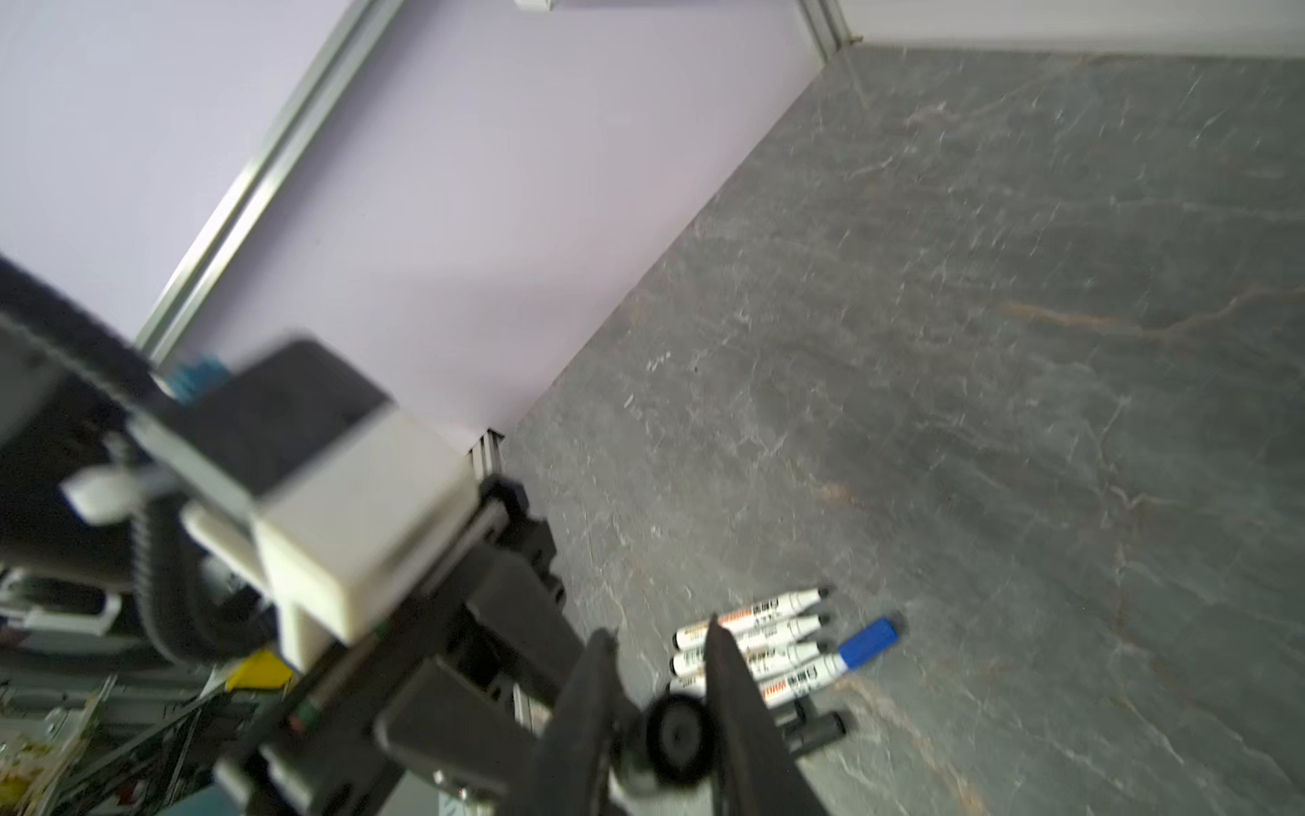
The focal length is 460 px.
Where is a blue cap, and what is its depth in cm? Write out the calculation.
Location: (863, 647)
Opposite edges: (843, 660), (893, 627)
Apparent span = sqrt((893 - 843)^2 + (660 - 627)^2) = 60 px
True span: about 3.5 cm
Depth = focal length * true span / apparent span = 460 * 3.5 / 60 = 26.8 cm
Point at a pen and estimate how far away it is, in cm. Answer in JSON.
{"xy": [781, 633], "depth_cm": 30.3}
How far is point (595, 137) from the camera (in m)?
0.570
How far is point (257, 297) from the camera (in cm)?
53.7
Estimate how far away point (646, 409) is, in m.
0.511
